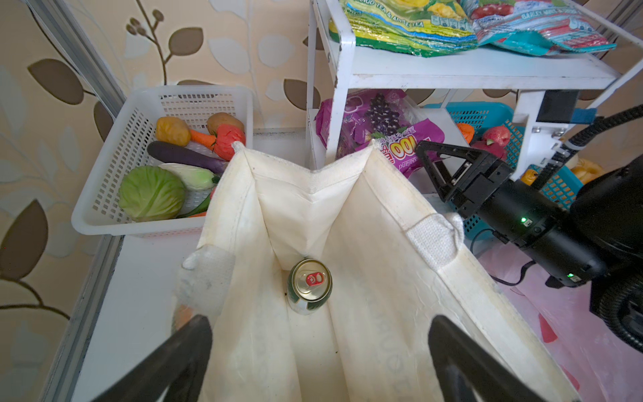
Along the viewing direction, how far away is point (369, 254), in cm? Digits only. 26.8
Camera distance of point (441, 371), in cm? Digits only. 8.5
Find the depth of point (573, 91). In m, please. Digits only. 0.220
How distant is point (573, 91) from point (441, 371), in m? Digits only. 0.292
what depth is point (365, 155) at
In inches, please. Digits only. 7.9
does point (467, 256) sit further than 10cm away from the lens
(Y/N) Y
